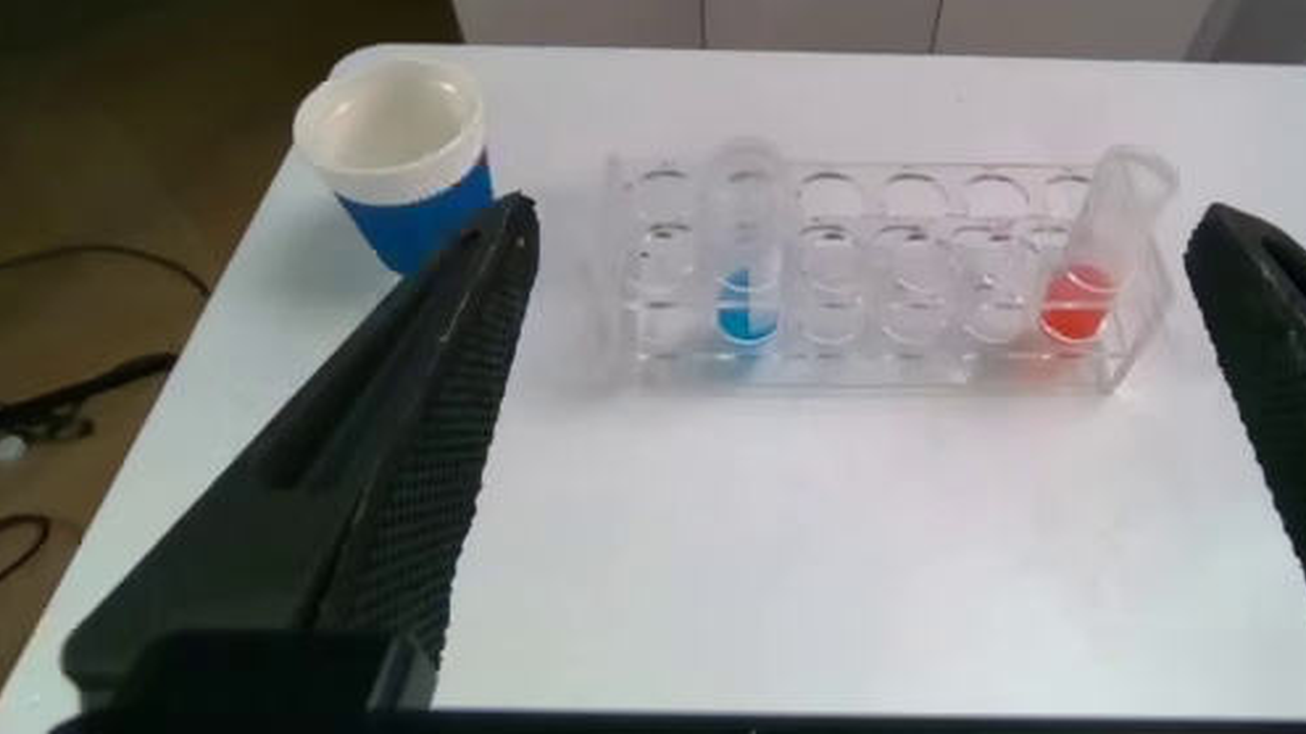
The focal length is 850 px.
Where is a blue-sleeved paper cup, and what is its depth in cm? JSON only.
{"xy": [391, 138], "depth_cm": 38.5}
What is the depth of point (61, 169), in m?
1.490
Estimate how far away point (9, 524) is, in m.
1.086
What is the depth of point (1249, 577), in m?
0.345
